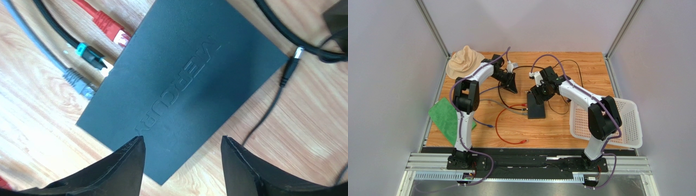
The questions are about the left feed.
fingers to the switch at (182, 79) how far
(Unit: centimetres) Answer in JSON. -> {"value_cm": 5.3}
